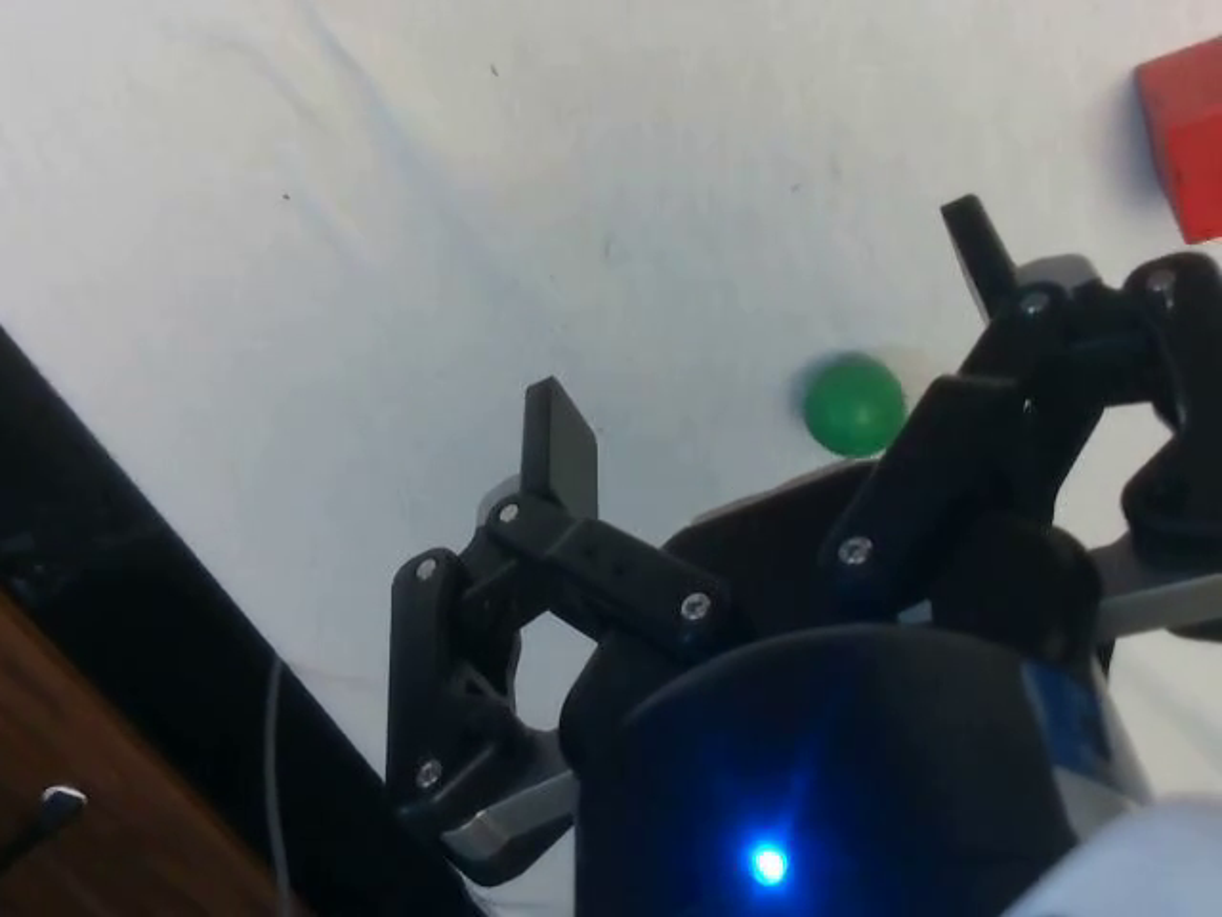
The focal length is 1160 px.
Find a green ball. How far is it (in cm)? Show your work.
Pixel: (854, 411)
Edge pixels: (820, 441), (890, 371)
Size in the image = √((890 − 820)² + (441 − 371)²) = 99 px
Real size ≈ 4.1 cm
Depth = focal length × real size / size in the image = 1160 × 4.1 / 99 = 48.0 cm
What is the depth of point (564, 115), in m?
0.455
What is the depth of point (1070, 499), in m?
0.546
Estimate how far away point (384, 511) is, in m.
0.616
